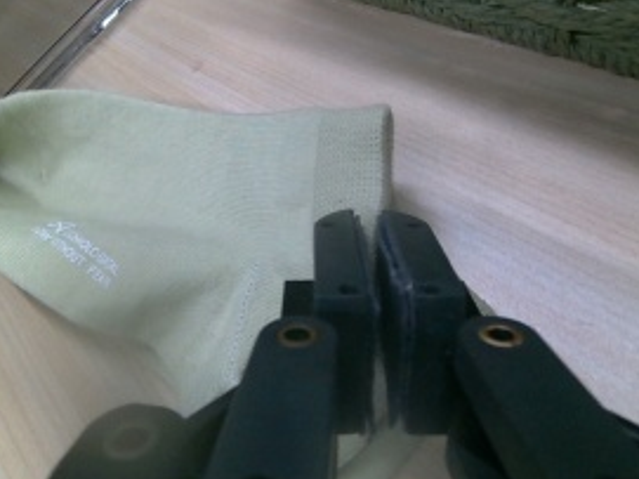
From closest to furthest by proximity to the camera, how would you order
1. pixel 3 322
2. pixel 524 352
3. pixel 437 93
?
pixel 524 352, pixel 437 93, pixel 3 322

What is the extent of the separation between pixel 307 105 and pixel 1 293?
0.442 feet

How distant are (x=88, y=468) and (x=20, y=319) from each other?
6.05 inches

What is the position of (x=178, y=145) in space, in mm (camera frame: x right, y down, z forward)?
(-47, -32, 171)

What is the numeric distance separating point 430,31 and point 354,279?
0.118 m

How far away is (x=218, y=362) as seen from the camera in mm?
128

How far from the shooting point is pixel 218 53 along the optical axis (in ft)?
0.673

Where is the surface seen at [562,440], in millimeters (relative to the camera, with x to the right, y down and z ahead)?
(25, 20, 53)

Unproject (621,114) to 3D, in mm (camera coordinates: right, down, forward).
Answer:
(77, -32, 129)

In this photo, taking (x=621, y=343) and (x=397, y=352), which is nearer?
(x=397, y=352)

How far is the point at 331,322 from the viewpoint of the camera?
0.245 feet

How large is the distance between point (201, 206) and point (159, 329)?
0.040 metres

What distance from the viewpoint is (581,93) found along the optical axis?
0.135 metres

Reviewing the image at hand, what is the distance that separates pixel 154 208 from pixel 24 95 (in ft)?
0.250

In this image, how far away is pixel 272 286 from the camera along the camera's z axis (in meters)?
0.133

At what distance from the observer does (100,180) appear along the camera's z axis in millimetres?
178

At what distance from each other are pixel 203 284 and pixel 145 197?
0.144 ft

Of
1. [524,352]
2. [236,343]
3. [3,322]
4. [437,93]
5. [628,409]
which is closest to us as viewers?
[524,352]

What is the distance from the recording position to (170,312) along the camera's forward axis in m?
0.146

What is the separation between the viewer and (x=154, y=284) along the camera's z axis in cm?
14.7

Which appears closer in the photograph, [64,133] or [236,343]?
[236,343]

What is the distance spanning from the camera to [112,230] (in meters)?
0.165

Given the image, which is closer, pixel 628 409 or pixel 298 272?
pixel 628 409
